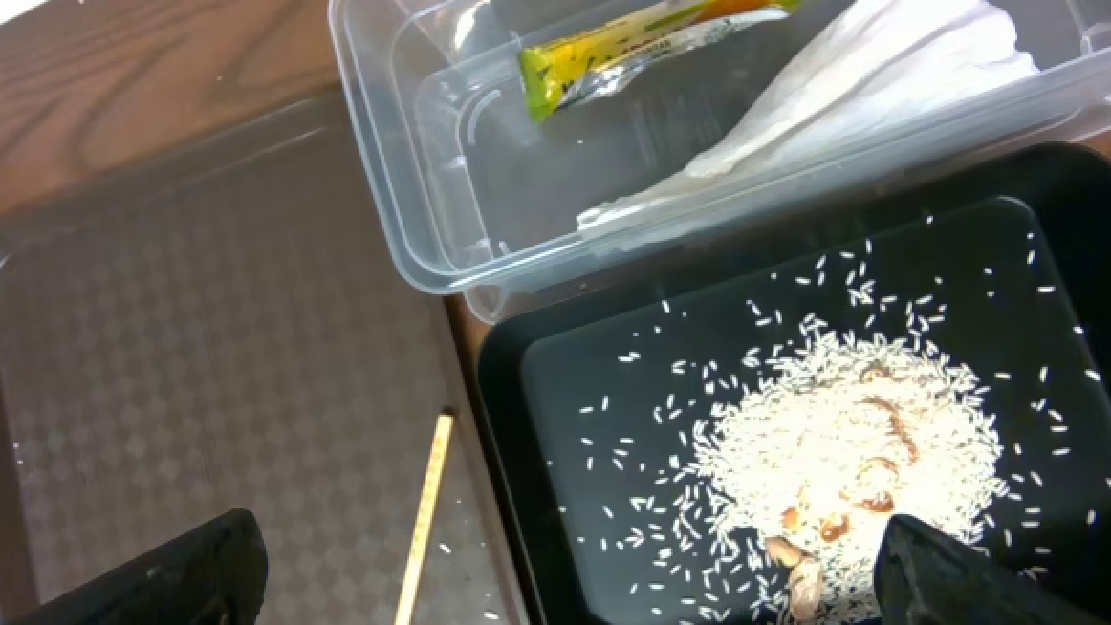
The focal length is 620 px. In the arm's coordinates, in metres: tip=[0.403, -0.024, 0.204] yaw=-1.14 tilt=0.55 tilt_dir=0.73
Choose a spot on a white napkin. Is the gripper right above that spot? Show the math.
White napkin: pixel (905, 56)
Where the gripper would land: (640, 453)
Error right in the image: about 0.119 m
Error up in the image: about 0.178 m
Image right, in the arm's axes = (cos(yaw), sin(yaw)) = (cos(-1.14), sin(-1.14)) = (0.418, -0.909)
Image up, in the arm's axes = (-sin(yaw), cos(yaw)) = (0.909, 0.418)
Move = error right * image right + error up * image up = 0.119 * (0.418, -0.909) + 0.178 * (0.909, 0.418) = (0.212, -0.034) m
New position = tip + move = (0.403, -0.024) + (0.212, -0.034) = (0.615, -0.058) m
Length of the move = sqrt(0.212^2 + (-0.034)^2) = 0.215 m
Lined up (within 0.02 m)? 0.215 >= 0.02, so no
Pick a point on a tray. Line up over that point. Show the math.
Tray: pixel (1041, 201)
Where the gripper would land: (640, 453)
Error right in the image: about 0.177 m
Error up in the image: about 0.114 m
Image right, in the arm's axes = (cos(yaw), sin(yaw)) = (cos(-1.14), sin(-1.14)) = (0.418, -0.909)
Image up, in the arm's axes = (-sin(yaw), cos(yaw)) = (0.909, 0.418)
Move = error right * image right + error up * image up = 0.177 * (0.418, -0.909) + 0.114 * (0.909, 0.418) = (0.178, -0.113) m
New position = tip + move = (0.403, -0.024) + (0.178, -0.113) = (0.581, -0.137) m
Length of the move = sqrt(0.178^2 + (-0.113)^2) = 0.211 m
Already lined up (within 0.02 m)? 0.211 >= 0.02, so no
